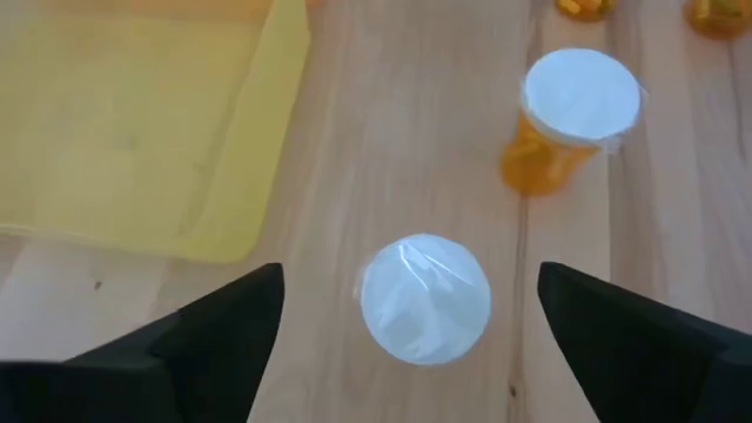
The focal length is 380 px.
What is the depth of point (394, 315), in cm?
12.6
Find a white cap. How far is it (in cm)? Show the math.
Pixel: (581, 88)
Edge pixels: (522, 88), (639, 105)
Apparent size = √((639 − 522)² + (105 − 88)²) = 118 px
Actual size ≈ 4.5 cm
Depth = focal length × actual size / apparent size = 380 × 4.5 / 118 = 14.5 cm
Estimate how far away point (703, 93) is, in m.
0.220
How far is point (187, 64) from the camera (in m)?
0.254
